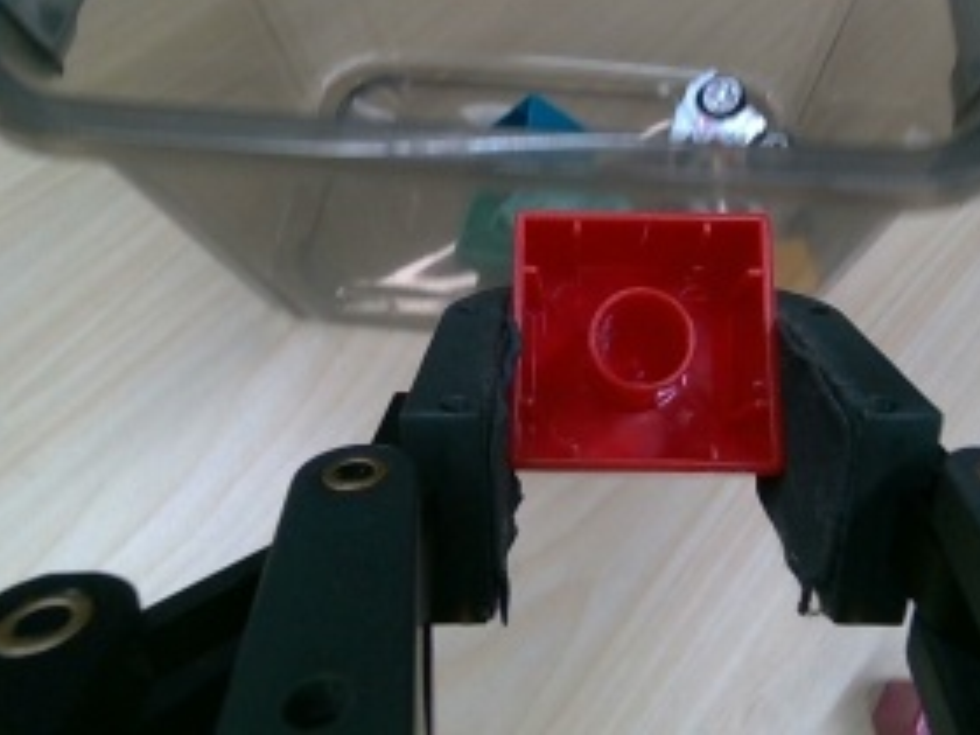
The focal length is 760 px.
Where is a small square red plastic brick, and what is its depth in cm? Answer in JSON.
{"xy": [593, 411], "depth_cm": 9.8}
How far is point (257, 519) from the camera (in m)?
0.244
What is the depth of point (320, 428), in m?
0.257
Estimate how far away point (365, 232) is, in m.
0.200
